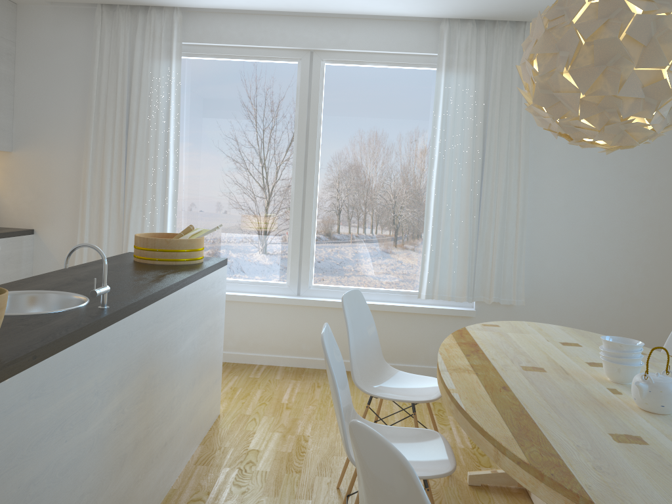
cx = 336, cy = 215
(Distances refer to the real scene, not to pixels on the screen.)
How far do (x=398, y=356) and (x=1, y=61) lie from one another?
3.76 m

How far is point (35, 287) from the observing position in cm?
226

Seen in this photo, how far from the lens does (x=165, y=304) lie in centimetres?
242

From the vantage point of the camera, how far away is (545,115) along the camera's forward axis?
2.10 meters

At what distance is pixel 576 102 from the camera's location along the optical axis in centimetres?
193

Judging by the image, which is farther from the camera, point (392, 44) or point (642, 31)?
point (392, 44)

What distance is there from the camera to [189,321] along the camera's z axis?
2.77 m

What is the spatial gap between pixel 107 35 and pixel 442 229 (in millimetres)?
2952

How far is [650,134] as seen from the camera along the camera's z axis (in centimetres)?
194

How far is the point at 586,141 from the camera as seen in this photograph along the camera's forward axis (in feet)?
6.95

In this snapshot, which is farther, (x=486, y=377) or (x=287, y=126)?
(x=287, y=126)

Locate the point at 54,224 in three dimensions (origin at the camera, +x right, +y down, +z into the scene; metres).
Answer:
(-2.22, 0.07, 4.59)

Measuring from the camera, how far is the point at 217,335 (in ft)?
11.0

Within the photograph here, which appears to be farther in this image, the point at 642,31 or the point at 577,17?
the point at 577,17

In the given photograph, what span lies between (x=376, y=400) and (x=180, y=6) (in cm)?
319

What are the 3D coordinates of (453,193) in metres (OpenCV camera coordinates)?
(0.87, -0.16, 4.32)

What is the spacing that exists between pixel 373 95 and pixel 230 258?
171 cm

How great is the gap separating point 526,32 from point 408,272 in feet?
6.56

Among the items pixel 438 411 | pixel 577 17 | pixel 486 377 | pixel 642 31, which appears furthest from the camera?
pixel 438 411

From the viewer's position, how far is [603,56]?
1.84 m

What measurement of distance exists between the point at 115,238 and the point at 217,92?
138 cm

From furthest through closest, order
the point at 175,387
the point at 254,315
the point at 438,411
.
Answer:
the point at 254,315 > the point at 438,411 > the point at 175,387

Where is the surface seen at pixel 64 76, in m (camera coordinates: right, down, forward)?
(-2.12, -1.09, 4.54)
